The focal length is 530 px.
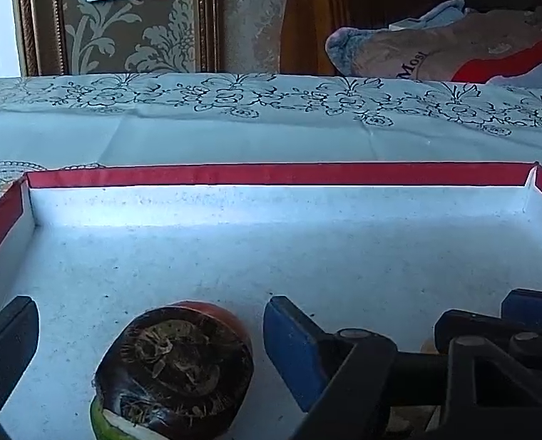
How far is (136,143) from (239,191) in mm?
141

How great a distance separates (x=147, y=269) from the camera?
0.852 feet

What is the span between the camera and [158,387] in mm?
134

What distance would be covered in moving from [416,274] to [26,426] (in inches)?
7.65

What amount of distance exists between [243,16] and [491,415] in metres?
1.155

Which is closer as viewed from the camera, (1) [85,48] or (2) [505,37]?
(1) [85,48]

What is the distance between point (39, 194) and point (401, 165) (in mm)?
206

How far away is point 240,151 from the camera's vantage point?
398 mm

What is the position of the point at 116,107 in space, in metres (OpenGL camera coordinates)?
(-0.142, 0.105, -0.473)

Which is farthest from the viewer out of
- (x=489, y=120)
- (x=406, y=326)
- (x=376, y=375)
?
(x=489, y=120)

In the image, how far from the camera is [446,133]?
0.453 metres

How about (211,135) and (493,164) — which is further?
(211,135)

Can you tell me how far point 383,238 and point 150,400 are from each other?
18.8 cm

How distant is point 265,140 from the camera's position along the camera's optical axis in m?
0.415

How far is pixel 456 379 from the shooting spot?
3.37 inches

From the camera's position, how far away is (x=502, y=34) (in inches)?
53.88

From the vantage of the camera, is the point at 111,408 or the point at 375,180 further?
the point at 375,180

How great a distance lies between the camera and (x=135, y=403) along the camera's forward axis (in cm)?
13.3

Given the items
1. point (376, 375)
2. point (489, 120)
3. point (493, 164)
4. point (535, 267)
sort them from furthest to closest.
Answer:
point (489, 120) → point (493, 164) → point (535, 267) → point (376, 375)

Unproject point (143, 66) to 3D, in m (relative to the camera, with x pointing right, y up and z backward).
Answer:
(-0.230, 0.283, -0.938)

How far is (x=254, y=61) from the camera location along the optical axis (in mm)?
1195

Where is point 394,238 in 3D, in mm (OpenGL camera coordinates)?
(69, -11, -293)

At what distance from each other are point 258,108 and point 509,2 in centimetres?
194.8
